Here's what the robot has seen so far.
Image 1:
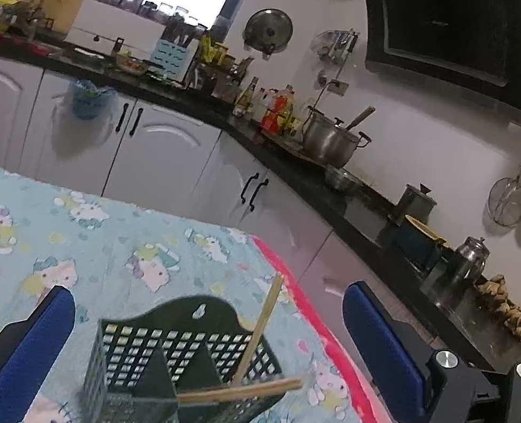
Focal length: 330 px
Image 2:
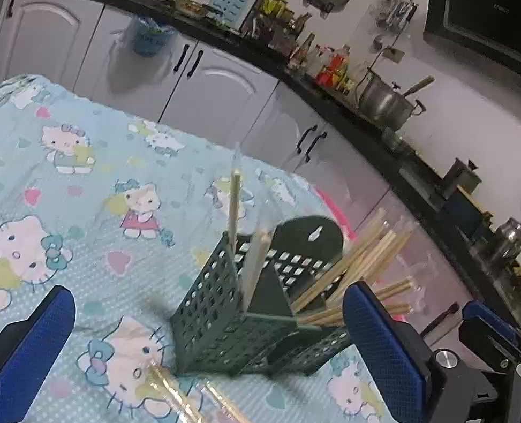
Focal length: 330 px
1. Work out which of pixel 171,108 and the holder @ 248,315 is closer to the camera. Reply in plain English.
Should be the holder @ 248,315.
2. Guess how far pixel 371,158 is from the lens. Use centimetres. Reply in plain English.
Maybe 89.7 cm.
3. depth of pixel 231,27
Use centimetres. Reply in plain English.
It's 164.1 cm away.
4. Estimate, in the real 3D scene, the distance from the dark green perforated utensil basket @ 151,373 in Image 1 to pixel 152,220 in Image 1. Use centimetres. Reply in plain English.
roughly 44.3 cm
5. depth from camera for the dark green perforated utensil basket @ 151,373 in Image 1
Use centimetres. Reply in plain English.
It's about 27.2 cm away.
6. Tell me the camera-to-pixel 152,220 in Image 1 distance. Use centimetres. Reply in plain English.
Around 67.3 cm.
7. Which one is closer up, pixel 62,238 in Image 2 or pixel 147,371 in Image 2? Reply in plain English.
Pixel 147,371 in Image 2 is closer to the camera.
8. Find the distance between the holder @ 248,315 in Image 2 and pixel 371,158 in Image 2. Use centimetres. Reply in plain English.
Around 77.2 cm.
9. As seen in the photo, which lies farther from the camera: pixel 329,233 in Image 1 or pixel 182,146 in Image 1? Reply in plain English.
My answer is pixel 182,146 in Image 1.
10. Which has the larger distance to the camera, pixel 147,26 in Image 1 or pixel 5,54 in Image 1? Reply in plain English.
I'd go with pixel 147,26 in Image 1.
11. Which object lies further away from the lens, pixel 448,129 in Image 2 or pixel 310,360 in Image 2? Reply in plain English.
Pixel 448,129 in Image 2 is the farther one.
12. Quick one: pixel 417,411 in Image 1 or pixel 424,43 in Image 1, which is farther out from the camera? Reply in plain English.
Pixel 424,43 in Image 1 is the farther one.
